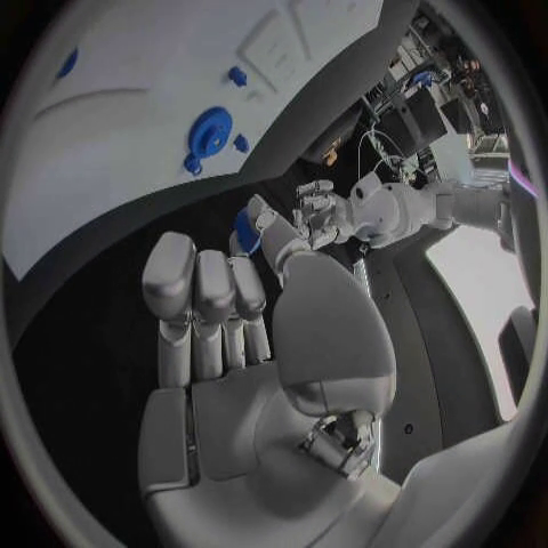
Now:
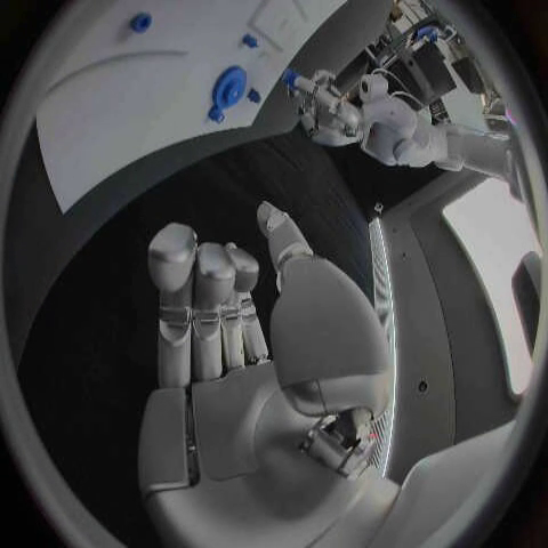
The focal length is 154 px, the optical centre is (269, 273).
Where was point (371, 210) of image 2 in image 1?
[356, 251]
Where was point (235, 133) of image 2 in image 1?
[219, 180]
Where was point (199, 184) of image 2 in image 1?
[183, 219]
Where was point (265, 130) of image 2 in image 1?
[253, 176]
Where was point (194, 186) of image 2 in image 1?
[178, 221]
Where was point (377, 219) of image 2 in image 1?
[361, 260]
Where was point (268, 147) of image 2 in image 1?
[258, 186]
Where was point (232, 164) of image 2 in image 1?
[219, 202]
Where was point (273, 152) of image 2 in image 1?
[262, 191]
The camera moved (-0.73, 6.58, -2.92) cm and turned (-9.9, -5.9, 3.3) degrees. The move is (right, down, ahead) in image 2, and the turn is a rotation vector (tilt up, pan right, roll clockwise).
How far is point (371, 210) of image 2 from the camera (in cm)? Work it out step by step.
Same point in image 1: (356, 251)
Lens distortion: too large to triangulate
Depth ≈ 252.1 cm
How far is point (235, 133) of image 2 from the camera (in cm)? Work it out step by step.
Same point in image 1: (219, 180)
Lens distortion: too large to triangulate
Depth ≈ 30.8 cm
